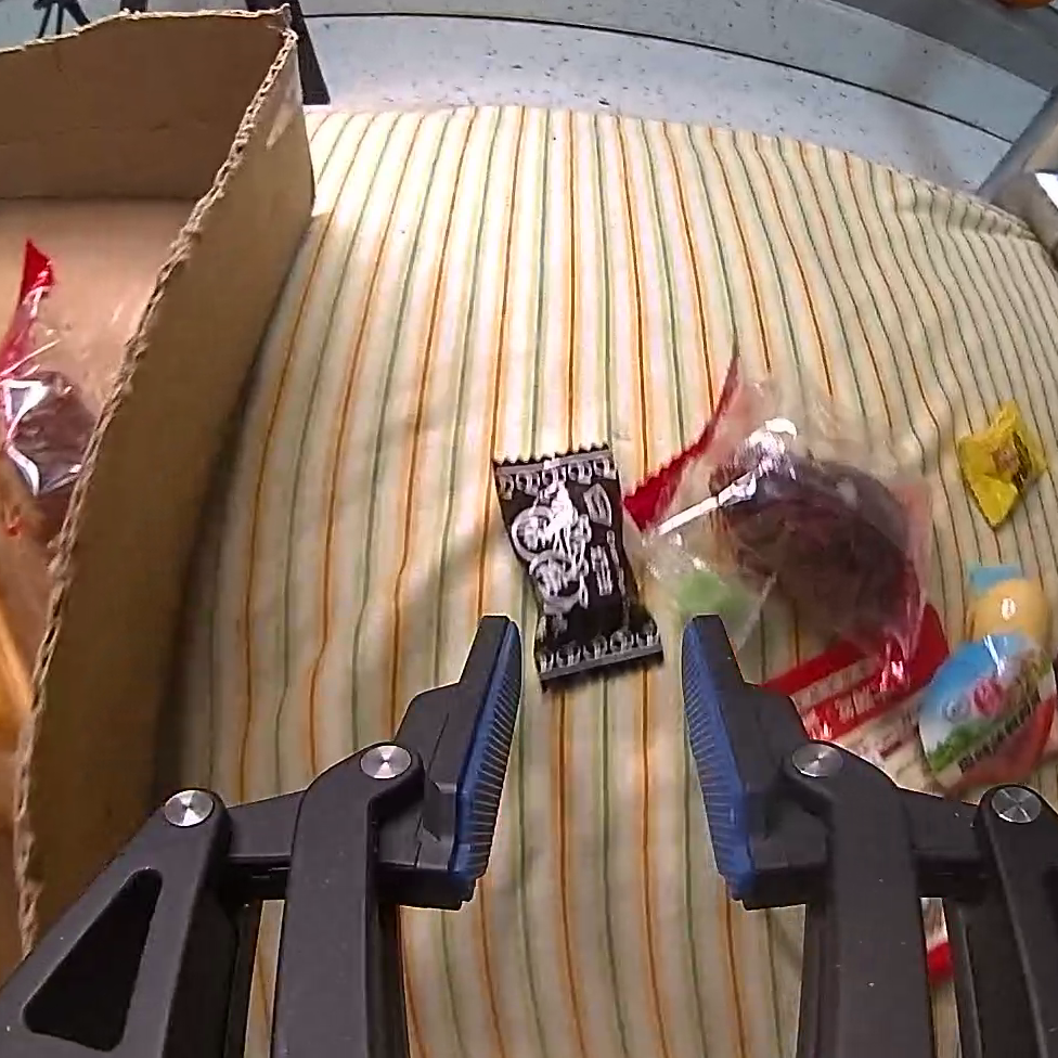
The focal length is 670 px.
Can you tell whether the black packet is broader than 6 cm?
No.
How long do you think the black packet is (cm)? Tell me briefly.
About 5 cm.
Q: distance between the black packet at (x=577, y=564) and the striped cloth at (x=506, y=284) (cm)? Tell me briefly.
approx 8 cm
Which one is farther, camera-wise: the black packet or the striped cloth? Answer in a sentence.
The striped cloth is the more distant one.
